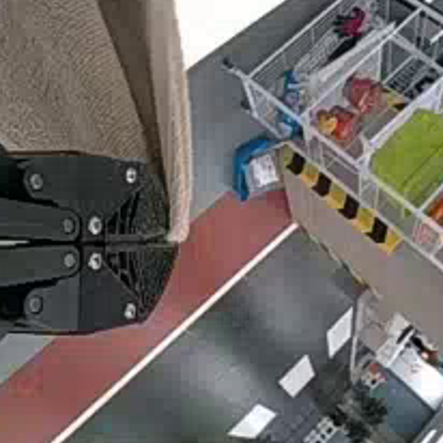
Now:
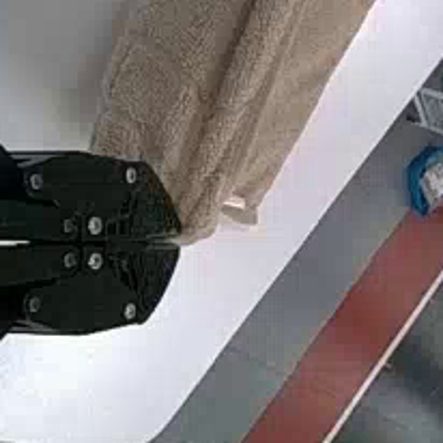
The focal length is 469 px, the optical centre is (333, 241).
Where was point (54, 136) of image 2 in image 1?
out of view
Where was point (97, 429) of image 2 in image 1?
out of view
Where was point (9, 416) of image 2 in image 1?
out of view
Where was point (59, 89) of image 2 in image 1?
out of view
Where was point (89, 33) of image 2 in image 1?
out of view
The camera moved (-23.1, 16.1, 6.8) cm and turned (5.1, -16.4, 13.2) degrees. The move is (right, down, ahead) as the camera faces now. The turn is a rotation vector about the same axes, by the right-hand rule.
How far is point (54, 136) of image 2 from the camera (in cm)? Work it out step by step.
Match in image 1: out of view, so can't triangulate
Depth ~ 27.2 cm
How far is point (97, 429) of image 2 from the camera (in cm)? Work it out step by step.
Match in image 1: out of view, so can't triangulate
Depth ~ 38.8 cm
